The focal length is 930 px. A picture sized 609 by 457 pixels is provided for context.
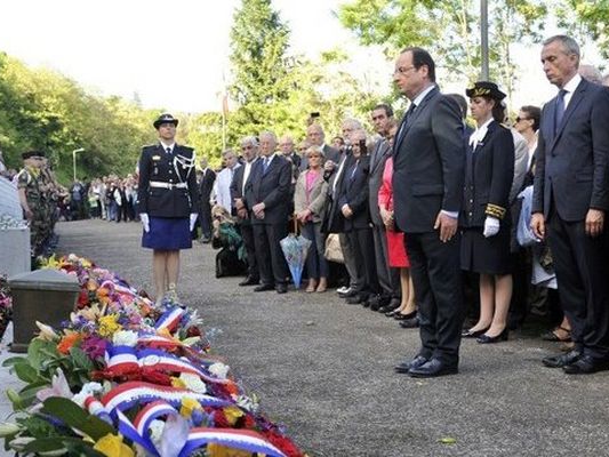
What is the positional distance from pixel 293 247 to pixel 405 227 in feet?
17.9

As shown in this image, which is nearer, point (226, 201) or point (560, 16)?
point (226, 201)

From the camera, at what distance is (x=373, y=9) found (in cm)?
2604

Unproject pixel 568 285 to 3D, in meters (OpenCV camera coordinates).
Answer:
(1.84, 0.39, 6.44)

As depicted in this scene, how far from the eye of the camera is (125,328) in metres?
4.21

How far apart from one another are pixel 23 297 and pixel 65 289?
0.76ft

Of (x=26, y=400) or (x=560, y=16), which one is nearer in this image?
(x=26, y=400)

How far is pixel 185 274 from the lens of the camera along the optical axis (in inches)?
567

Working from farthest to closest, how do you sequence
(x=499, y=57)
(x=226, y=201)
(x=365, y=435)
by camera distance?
(x=499, y=57) > (x=226, y=201) > (x=365, y=435)

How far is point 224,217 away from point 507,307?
7248mm

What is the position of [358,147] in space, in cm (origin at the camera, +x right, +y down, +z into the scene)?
(59, -89, 1027)

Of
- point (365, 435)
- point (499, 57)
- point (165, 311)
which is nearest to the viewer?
point (365, 435)

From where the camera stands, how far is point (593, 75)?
277 inches

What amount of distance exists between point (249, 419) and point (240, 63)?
7167 centimetres

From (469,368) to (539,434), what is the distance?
177cm

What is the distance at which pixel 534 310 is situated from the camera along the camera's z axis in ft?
27.5

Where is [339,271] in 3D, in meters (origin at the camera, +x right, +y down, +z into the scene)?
(0.47, 0.57, 12.37)

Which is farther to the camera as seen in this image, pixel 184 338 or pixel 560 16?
pixel 560 16

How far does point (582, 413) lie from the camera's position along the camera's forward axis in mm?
5068

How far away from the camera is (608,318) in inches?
245

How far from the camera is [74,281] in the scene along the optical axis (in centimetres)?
504

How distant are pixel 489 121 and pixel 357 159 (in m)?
3.01

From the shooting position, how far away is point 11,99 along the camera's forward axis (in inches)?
3045
